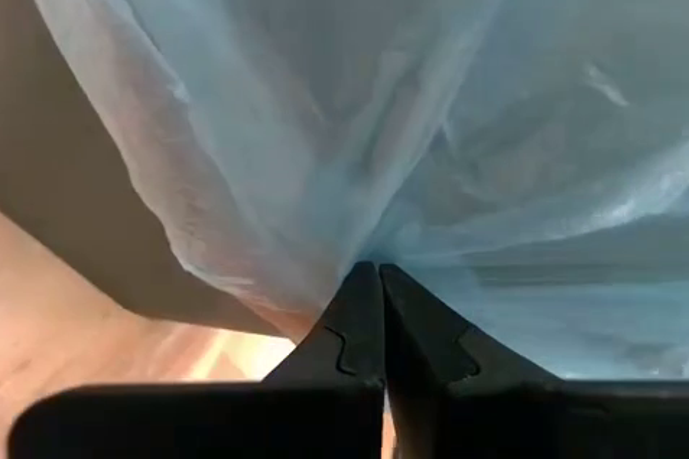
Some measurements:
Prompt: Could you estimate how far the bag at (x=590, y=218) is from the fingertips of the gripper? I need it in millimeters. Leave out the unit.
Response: 51

